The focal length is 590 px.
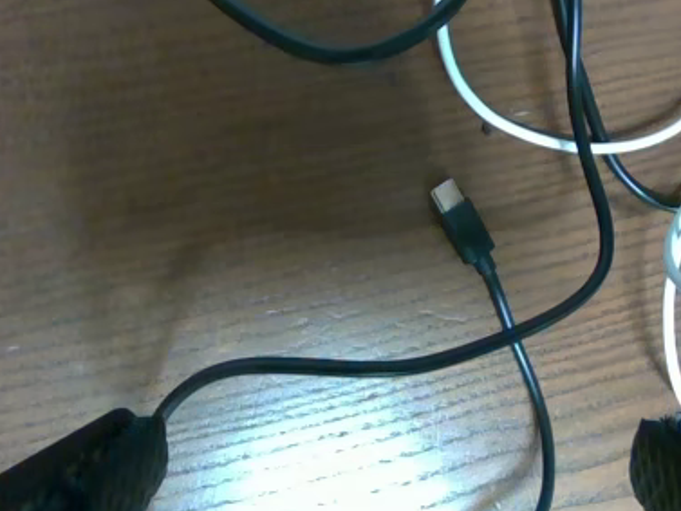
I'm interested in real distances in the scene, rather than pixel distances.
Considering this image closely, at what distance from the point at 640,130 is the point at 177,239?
136 millimetres

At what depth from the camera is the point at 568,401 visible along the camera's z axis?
0.555 feet

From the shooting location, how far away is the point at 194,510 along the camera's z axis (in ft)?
0.52

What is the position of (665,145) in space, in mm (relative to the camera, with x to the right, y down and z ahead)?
(99, -34, 168)

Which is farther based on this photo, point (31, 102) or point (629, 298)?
point (629, 298)

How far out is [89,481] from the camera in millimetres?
84

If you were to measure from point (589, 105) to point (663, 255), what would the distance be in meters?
0.05

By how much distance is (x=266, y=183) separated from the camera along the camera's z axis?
6.13 inches

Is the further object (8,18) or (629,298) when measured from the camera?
(629,298)

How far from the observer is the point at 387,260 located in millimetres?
160

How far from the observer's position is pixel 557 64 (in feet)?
0.53

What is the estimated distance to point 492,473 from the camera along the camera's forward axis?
6.61 inches

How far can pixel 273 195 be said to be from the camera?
0.16 metres

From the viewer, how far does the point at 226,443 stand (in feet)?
0.52

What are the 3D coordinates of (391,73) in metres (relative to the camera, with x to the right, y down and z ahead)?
(0.014, -0.049, 0.157)

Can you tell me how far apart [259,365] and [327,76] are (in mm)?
78

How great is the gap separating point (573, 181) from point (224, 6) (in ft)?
0.35

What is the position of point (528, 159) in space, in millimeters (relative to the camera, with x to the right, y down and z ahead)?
(54, -27, 163)

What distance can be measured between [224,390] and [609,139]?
12.9 centimetres

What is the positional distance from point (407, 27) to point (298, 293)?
0.254 ft
